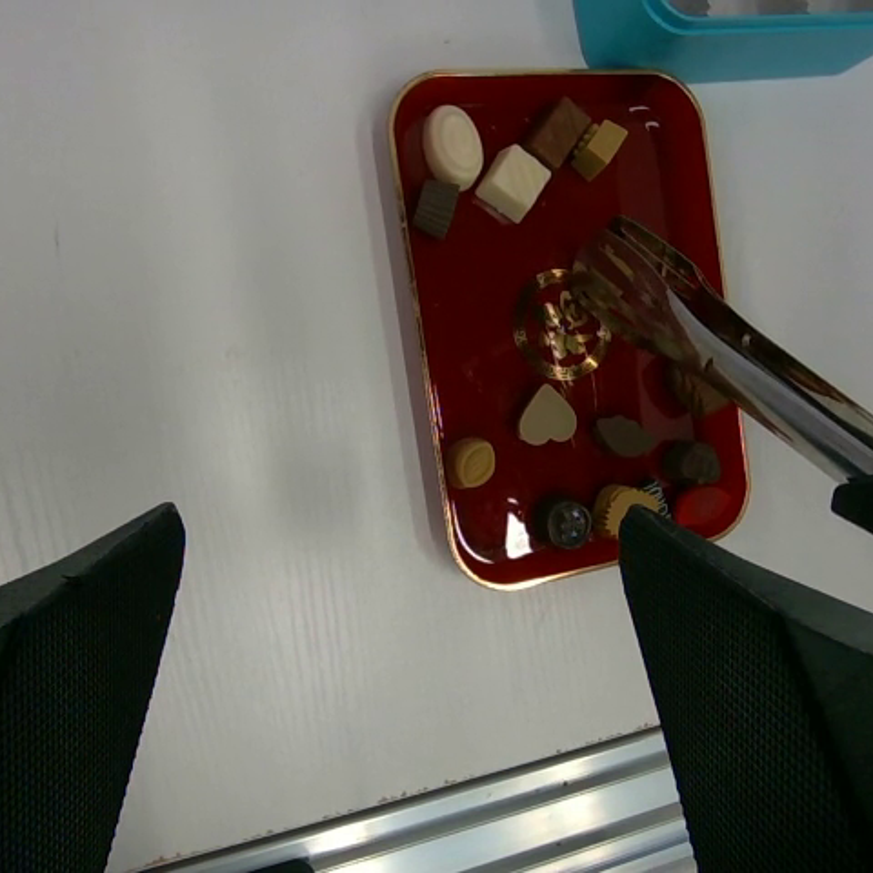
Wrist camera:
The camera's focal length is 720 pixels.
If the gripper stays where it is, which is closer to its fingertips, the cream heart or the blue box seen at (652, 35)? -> the cream heart
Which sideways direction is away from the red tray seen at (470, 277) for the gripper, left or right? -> left
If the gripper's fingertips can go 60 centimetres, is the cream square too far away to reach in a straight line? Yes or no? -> no
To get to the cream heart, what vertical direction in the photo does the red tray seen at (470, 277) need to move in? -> down
